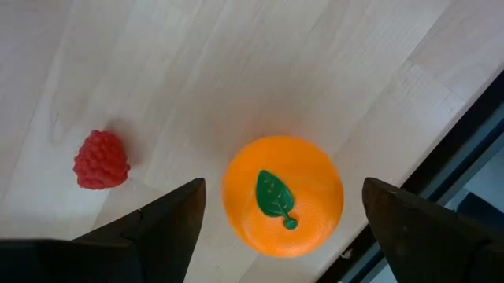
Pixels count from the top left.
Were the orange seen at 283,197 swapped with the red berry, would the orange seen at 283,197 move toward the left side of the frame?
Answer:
yes
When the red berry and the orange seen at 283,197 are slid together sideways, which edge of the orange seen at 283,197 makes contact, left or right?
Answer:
left
